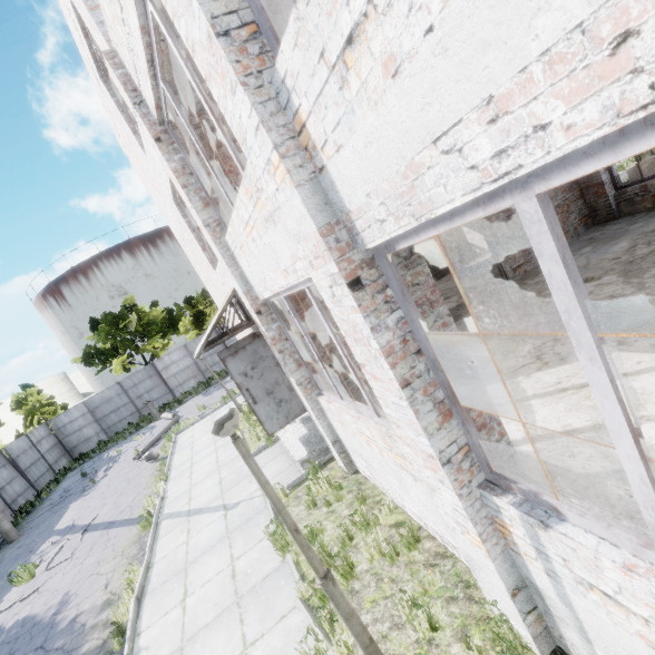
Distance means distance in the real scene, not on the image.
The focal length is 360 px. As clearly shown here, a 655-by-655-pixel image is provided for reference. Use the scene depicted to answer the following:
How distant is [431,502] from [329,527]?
2.76 metres

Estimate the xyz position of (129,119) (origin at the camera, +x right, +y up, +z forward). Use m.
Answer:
(-5.31, 5.56, 9.59)

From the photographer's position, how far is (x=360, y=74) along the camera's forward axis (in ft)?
5.72

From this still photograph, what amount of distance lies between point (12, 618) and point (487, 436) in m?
13.2

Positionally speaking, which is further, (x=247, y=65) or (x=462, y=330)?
(x=462, y=330)

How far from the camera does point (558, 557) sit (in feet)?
8.25

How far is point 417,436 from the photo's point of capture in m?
3.02

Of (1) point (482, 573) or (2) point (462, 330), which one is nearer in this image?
(1) point (482, 573)

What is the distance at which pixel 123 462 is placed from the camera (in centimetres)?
1878

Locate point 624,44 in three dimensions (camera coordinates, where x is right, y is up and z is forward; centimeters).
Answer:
(76, 72, 94)

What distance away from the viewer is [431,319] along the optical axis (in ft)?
9.50

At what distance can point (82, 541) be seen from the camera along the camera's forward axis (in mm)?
11449

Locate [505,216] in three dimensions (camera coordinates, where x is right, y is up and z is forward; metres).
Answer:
(4.78, 2.98, 9.78)

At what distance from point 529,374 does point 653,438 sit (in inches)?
79.6

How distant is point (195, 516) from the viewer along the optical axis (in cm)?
923

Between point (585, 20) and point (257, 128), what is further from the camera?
point (257, 128)

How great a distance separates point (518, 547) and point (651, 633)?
94cm

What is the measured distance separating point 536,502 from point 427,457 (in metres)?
0.83

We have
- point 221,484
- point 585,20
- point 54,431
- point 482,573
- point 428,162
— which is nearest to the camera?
point 585,20

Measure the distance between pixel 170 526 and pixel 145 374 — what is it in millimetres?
22646

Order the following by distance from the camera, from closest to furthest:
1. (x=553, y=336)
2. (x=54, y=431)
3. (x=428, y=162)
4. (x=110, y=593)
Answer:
(x=428, y=162) < (x=553, y=336) < (x=110, y=593) < (x=54, y=431)

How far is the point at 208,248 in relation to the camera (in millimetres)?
10200

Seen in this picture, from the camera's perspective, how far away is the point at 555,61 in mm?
1081
